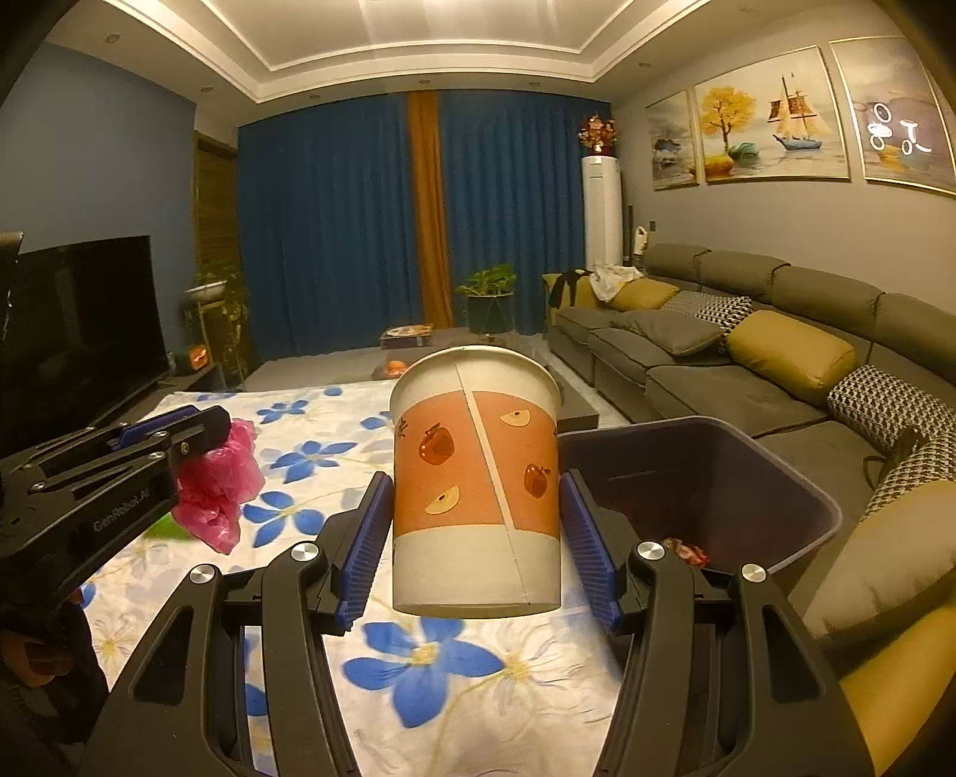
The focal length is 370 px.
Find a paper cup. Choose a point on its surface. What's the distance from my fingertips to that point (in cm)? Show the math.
Where the fingertips would meet: pixel (477, 492), depth: about 12.9 cm
Paper cup: pixel (476, 532), depth: about 9.2 cm
Forward = object depth - fingertip depth = 9.2 - 12.9 = -3.7 cm
Right of the fingertips: about -0.1 cm
Down from the fingertips: about 0.0 cm
Distance = sqrt(forward^2 + right^2 + down^2) = sqrt((-3.7)^2 + (-0.1)^2 + 0.0^2) = 3.7 cm
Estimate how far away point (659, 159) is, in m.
2.316
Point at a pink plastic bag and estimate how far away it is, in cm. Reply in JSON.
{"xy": [224, 479], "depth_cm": 14.2}
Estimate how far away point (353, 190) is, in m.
2.825
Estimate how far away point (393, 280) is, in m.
3.185
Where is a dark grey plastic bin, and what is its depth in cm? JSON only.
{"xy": [692, 479], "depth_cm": 38.2}
